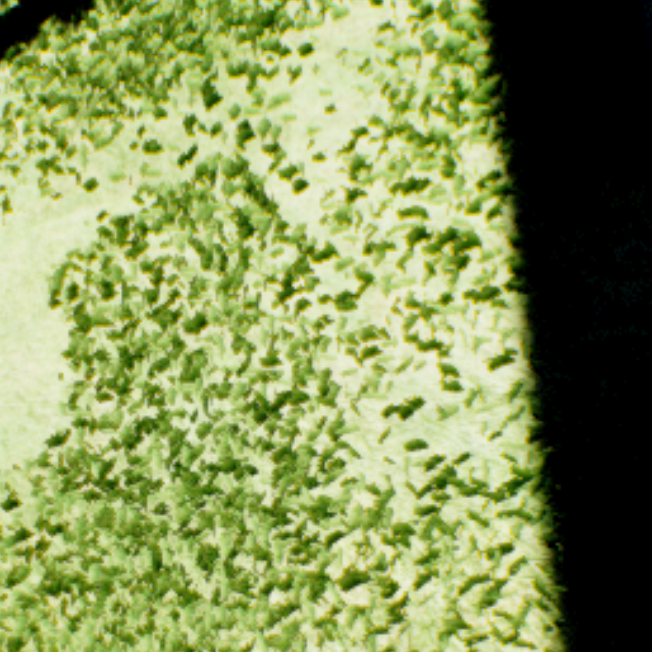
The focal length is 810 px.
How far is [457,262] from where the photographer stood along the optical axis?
13.1 feet

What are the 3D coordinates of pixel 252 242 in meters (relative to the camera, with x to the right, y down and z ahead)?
(-0.44, -0.44, 4.68)

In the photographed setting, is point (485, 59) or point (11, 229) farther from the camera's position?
point (11, 229)

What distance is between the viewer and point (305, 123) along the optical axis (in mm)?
5195

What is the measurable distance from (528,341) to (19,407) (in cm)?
282

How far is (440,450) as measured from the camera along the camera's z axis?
11.4 feet

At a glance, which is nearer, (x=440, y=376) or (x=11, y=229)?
(x=440, y=376)

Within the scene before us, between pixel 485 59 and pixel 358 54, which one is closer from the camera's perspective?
pixel 485 59

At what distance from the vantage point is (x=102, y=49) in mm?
6826

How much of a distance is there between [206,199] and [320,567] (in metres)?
2.56

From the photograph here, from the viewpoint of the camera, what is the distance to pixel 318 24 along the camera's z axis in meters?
5.79

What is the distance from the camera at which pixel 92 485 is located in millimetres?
3991

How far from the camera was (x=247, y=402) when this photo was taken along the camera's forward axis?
12.7 ft

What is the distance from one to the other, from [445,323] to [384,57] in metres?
2.17

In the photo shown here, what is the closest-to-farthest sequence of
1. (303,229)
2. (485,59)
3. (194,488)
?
(194,488) < (303,229) < (485,59)

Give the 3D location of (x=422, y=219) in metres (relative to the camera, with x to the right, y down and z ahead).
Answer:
(0.44, -0.49, 4.29)

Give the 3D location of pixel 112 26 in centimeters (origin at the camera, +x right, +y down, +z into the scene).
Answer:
(-181, -242, 705)

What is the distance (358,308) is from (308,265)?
447 mm

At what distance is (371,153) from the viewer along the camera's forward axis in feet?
15.7

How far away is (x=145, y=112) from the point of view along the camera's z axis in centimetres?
600

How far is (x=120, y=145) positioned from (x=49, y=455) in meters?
2.58

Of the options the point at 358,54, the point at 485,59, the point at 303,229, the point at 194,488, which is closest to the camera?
the point at 194,488

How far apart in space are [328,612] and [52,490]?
69.4 inches
